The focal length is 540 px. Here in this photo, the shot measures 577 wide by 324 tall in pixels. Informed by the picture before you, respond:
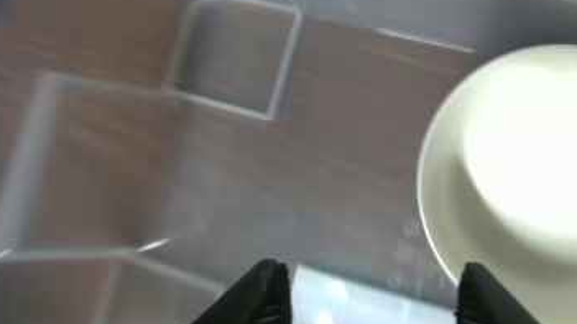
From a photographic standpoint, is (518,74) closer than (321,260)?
Yes

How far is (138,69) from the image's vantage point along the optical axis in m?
0.361

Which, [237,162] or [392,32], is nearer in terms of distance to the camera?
[392,32]

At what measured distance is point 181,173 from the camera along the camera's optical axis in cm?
34.7

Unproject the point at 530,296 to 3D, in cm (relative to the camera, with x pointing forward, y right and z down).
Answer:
(22.2, 10.4, 5.8)

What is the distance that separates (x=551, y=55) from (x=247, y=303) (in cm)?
19.1

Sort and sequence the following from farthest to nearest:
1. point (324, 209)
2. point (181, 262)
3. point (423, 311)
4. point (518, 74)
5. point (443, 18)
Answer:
point (181, 262), point (324, 209), point (423, 311), point (443, 18), point (518, 74)

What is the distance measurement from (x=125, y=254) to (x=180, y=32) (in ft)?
0.472

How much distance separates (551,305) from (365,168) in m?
0.123

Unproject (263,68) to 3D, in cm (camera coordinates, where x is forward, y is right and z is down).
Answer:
(33.1, -1.4, -5.8)

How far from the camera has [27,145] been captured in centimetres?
26.9

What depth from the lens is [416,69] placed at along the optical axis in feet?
0.974

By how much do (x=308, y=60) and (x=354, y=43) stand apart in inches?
1.17

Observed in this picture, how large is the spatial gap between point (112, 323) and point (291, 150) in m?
0.156

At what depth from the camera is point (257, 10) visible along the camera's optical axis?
1.096 ft

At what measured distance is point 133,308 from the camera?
353 millimetres

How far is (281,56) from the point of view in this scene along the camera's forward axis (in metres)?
0.327

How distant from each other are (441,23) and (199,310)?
8.57 inches

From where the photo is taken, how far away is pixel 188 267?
0.341 m

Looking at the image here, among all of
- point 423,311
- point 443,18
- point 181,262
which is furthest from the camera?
point 181,262

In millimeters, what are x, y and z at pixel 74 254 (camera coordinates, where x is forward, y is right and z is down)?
(371, -134, 58)

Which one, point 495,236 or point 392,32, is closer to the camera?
point 495,236

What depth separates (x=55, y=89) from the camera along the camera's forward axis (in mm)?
274
